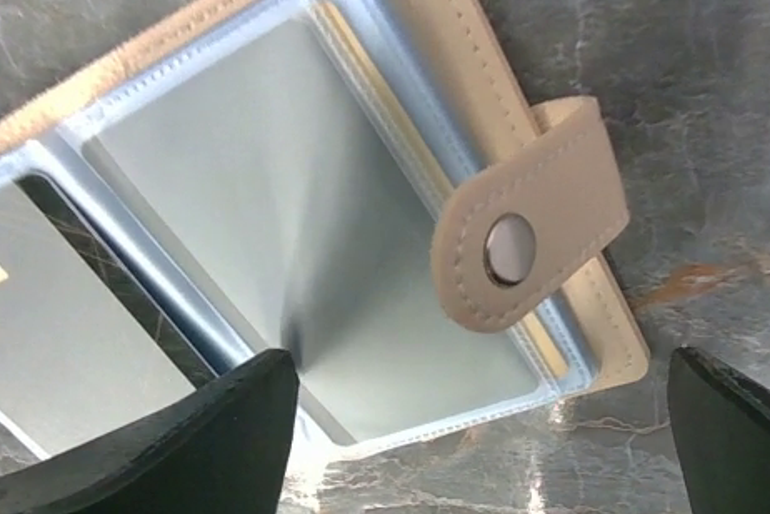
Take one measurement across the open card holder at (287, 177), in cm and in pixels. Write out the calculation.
Real size: about 10.2 cm
Edge pixels: (122, 45), (367, 454)
Apparent size = sqrt((367 - 122)^2 + (454 - 45)^2) = 477 px
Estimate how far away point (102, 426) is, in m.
0.177
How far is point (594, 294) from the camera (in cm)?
14.5
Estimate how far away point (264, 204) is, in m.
0.134
